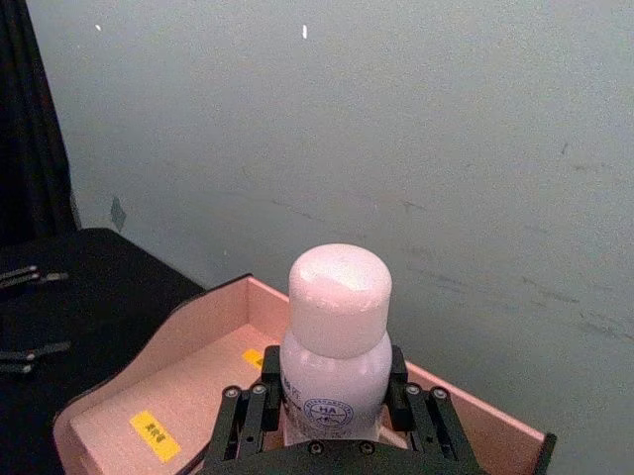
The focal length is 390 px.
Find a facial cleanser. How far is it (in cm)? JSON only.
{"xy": [335, 331], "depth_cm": 11.9}
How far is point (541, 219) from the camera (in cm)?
28.3
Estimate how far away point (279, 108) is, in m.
0.41
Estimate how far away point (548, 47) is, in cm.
25.0
